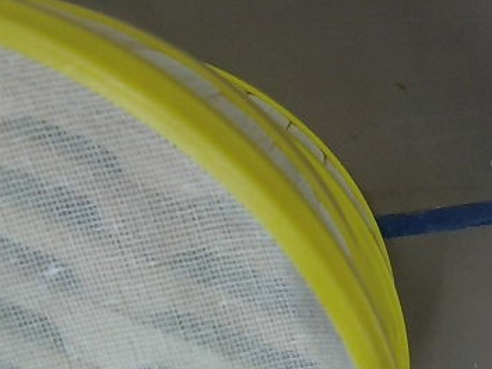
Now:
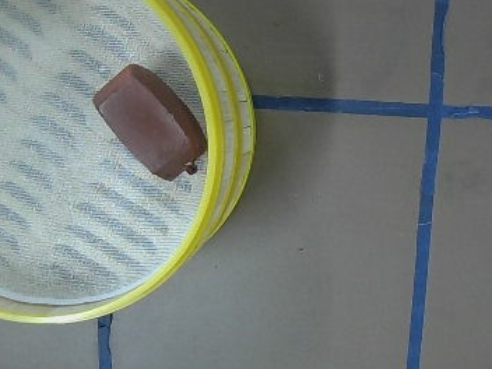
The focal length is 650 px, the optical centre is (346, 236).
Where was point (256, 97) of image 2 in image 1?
[384, 219]
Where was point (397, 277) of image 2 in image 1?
out of view
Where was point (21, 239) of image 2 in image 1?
out of view
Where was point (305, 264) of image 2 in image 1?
out of view
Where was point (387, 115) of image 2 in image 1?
out of view
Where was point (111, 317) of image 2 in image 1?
out of view
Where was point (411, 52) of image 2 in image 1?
out of view
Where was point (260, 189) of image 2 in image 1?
[413, 368]
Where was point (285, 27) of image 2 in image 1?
[419, 88]
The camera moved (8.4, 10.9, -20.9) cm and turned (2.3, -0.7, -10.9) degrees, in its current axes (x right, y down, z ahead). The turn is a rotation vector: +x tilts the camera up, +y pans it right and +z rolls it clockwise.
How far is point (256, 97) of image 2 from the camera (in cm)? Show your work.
In image 1: (384, 219)
Lens distortion: small
Without the rotation = (384, 219) rotated by (-2.3, 0.7, 10.9) degrees = (392, 253)
Disparity in y = 253 − 97 = 156 px
Pixels from centre = 253 − 236 = 17 px
Depth = (focal length × move down − pixels from centre × move ahead) ÷ disparity = (650 × 10.9 − 17 × (-20.9)) ÷ 156 = (7085 − (-355.3)) ÷ 156 = 7440.3 ÷ 156 = 47.7 cm
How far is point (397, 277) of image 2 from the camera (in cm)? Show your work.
In image 1: out of view, so can't triangulate
Estimated depth ≈ 49.9 cm
